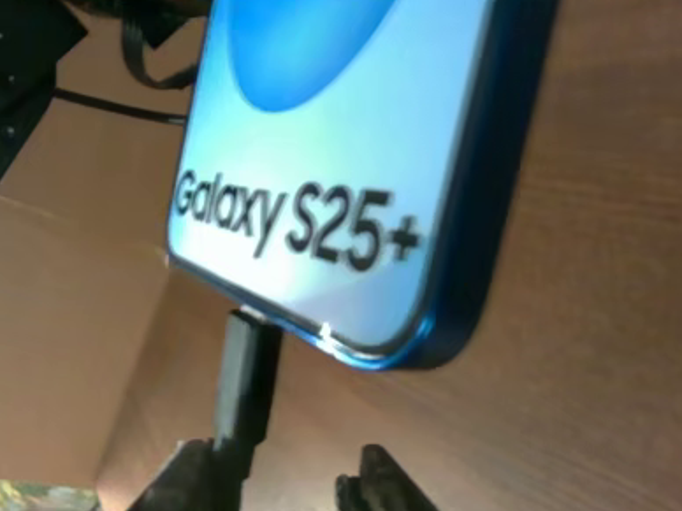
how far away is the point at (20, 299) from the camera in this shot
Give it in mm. ~763 mm
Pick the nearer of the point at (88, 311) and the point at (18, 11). the point at (18, 11)
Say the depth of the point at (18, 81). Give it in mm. ~197 mm
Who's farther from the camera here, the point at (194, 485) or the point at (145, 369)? the point at (145, 369)
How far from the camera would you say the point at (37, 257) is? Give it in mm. ~766 mm
